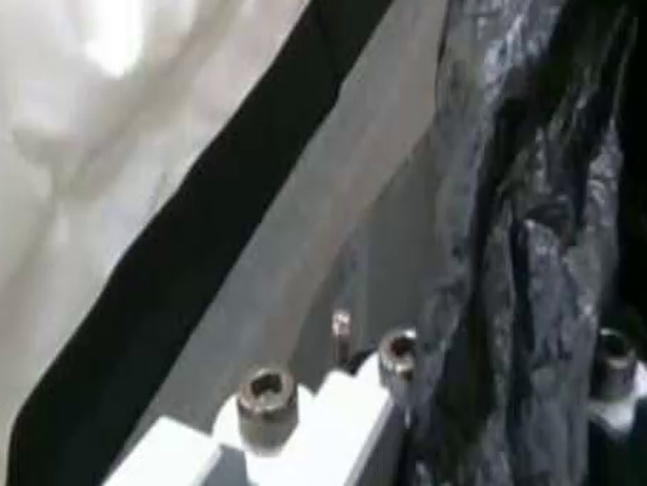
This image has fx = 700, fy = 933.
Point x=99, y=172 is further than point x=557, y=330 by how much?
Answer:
242 millimetres
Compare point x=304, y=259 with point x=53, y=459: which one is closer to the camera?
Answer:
Point x=53, y=459
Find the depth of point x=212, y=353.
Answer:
455 millimetres
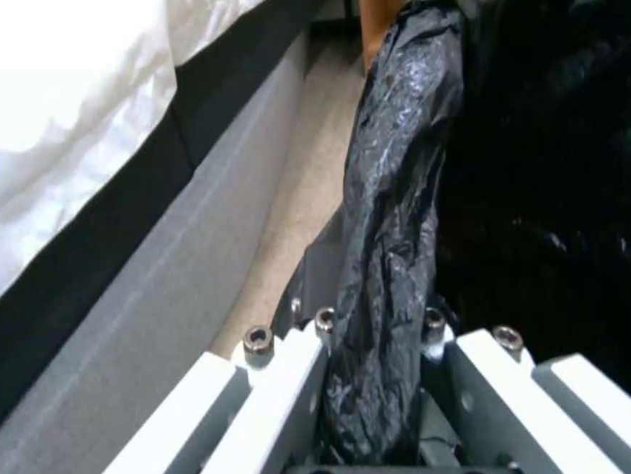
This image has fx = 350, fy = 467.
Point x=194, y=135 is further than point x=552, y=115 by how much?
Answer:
369 millimetres
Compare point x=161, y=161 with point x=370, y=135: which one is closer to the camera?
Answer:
Point x=370, y=135
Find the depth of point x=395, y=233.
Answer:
100 millimetres
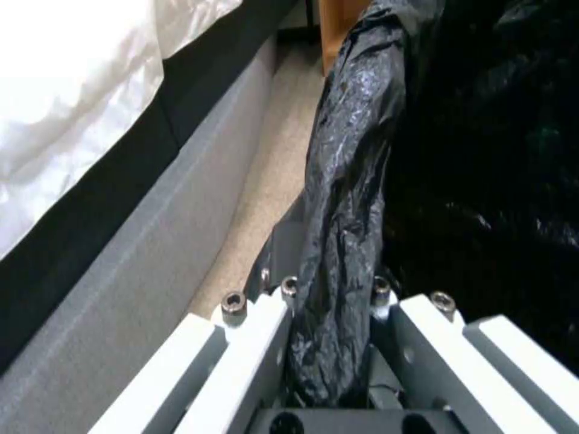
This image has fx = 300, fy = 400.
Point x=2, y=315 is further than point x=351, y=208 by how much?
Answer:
205 millimetres
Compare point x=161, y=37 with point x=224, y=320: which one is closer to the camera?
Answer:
Point x=224, y=320
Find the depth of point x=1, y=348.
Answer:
310 millimetres
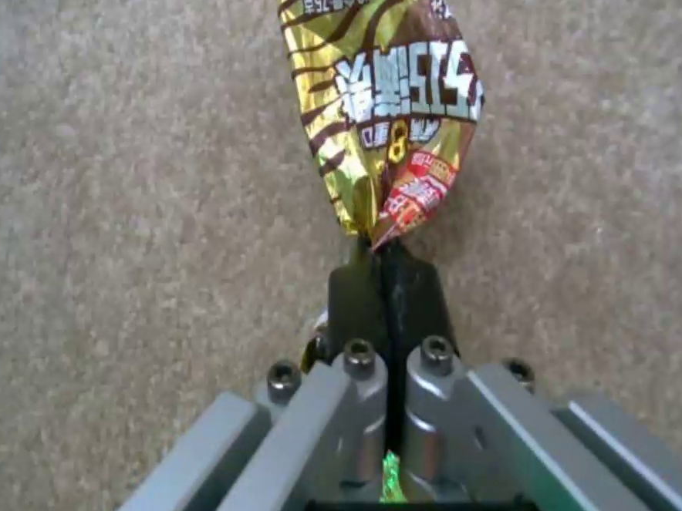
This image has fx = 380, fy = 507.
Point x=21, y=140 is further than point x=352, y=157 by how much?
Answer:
40 millimetres
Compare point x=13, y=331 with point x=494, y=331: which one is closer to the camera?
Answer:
Point x=494, y=331
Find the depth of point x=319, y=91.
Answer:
130 millimetres
